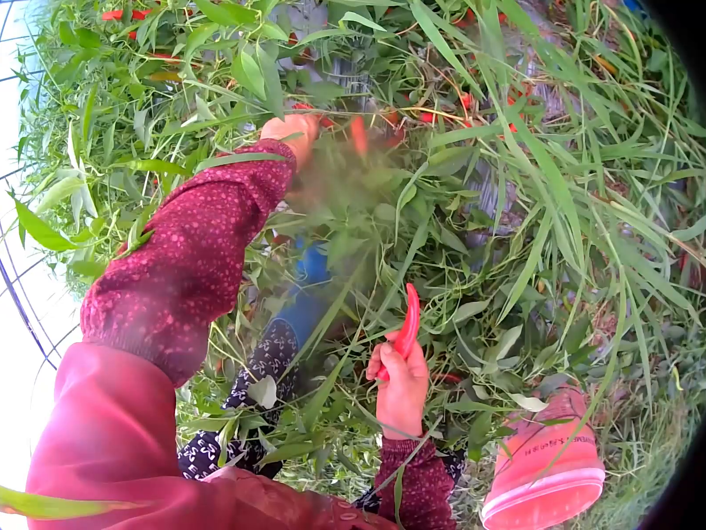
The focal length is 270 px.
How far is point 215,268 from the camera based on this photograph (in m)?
0.216

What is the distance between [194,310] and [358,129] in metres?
0.310

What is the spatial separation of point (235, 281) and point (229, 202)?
0.254ft

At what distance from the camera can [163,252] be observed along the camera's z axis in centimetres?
16.6

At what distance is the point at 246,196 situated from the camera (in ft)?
0.846

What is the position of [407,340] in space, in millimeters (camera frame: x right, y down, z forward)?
(69, 94, 326)

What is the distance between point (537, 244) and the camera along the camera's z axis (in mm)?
225

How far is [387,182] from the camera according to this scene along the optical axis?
0.334 metres

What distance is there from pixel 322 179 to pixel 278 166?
0.147 m

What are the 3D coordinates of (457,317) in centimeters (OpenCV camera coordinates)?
(17.8, 8.8, 42.9)

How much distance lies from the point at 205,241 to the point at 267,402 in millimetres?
232

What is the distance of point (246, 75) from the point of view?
17.6 cm

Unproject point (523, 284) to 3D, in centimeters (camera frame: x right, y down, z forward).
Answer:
(17.3, 1.9, 23.3)

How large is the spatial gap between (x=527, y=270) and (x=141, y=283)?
33.6 centimetres

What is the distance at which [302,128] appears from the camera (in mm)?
317

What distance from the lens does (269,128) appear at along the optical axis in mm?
319

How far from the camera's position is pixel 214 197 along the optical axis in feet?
0.750
